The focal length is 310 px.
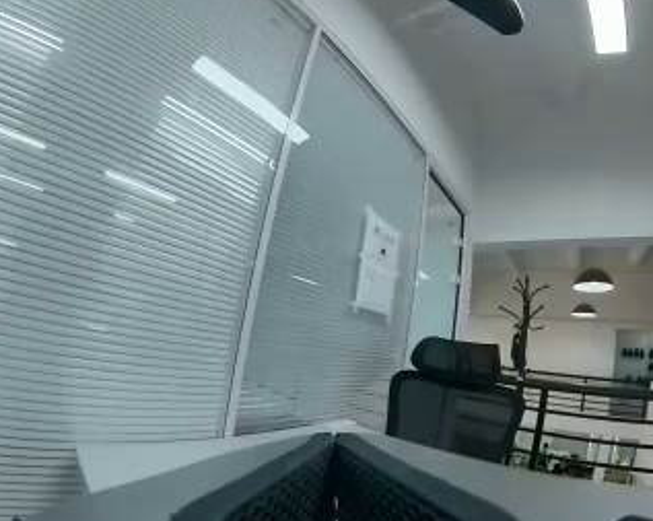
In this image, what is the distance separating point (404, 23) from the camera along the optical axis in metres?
1.73

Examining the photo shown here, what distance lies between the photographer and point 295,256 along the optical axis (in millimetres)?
1073

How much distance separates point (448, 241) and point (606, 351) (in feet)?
15.77

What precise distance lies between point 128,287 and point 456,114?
8.679 feet

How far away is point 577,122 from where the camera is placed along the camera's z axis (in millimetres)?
2197

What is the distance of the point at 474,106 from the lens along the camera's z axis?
271.3cm

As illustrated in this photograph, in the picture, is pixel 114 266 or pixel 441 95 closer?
pixel 114 266

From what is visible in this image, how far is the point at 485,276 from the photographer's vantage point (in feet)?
16.50

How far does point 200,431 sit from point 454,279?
212.8cm

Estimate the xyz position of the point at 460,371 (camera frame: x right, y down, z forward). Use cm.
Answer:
(48.9, 40.3, 103.5)

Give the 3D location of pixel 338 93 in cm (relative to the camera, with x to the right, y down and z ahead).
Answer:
(5.1, -73.2, 128.5)

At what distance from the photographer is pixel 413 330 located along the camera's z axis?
5.748 feet

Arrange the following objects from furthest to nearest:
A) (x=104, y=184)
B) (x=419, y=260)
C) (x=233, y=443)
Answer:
1. (x=419, y=260)
2. (x=233, y=443)
3. (x=104, y=184)

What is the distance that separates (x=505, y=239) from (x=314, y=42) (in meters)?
2.08

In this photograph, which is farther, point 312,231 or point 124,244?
point 312,231

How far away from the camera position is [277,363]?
0.99m

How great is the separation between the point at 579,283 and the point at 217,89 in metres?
3.97

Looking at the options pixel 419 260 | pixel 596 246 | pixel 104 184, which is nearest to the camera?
pixel 104 184

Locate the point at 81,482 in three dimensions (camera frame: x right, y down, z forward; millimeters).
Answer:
(-581, 508, 515)

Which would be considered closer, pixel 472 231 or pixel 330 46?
pixel 330 46

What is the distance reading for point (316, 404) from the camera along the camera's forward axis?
111.4 cm

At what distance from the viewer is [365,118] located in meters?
1.43

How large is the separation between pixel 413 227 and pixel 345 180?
621 mm
